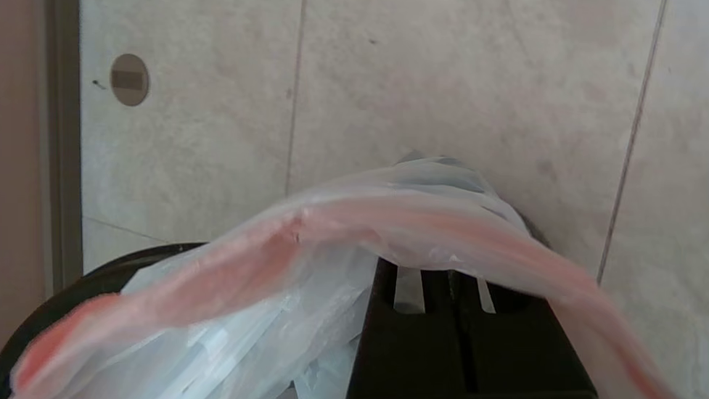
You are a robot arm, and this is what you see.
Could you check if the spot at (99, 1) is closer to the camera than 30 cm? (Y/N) N
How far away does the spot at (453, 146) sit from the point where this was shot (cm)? Looks like 39.4 cm.
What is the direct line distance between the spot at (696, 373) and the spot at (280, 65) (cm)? They're about 45.2 cm apart.
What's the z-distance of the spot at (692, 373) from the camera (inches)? 13.9 in, roughly.
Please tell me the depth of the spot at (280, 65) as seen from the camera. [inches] That's 18.0 in.
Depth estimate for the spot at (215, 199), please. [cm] The depth is 52.1 cm.
